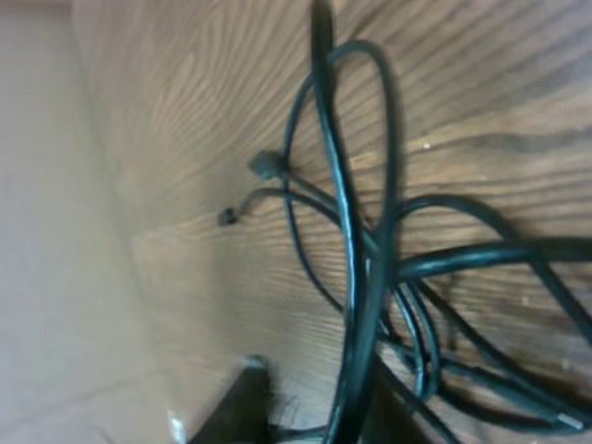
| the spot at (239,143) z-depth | 11.7 inches. |
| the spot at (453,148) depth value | 6.0 inches. |
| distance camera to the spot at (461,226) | 6.2 inches. |
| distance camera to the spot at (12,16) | 27.3 inches. |
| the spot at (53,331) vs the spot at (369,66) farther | The spot at (53,331). |
